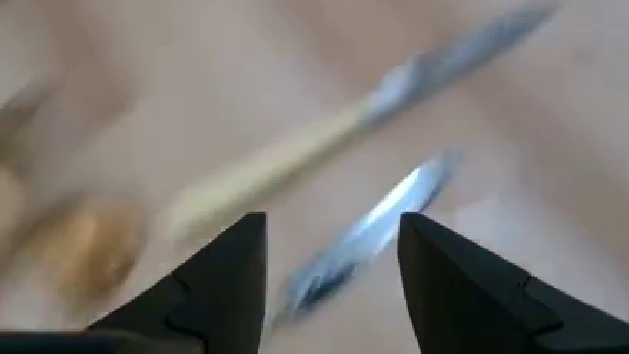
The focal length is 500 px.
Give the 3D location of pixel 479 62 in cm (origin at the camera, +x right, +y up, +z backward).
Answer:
(8.3, 5.8, -25.4)

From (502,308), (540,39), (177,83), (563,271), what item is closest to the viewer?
(502,308)

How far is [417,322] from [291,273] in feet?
0.46

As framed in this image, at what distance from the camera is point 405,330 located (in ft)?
0.71

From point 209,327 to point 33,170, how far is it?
25.8 cm

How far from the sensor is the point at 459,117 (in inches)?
9.65

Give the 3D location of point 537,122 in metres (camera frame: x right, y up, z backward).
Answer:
(0.105, 0.026, -0.238)

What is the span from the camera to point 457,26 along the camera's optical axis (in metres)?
0.26

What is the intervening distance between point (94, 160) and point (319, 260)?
13.7 centimetres

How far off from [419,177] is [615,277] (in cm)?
8.9

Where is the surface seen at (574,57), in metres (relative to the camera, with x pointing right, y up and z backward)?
(0.127, 0.059, -0.246)

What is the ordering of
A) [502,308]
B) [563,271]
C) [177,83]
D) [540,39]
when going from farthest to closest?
[177,83], [540,39], [563,271], [502,308]

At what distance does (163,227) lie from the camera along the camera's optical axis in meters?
0.25

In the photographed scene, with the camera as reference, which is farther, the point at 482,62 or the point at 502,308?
the point at 482,62

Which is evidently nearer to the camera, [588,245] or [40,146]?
[588,245]

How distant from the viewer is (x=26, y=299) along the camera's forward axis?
24.7cm

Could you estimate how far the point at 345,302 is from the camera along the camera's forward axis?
0.735 feet

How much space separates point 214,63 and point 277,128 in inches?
2.28

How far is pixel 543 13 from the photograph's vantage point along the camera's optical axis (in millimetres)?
257

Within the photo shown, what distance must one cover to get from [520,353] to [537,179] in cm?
18.3

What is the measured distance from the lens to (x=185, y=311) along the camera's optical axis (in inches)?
2.53

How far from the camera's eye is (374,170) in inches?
9.57
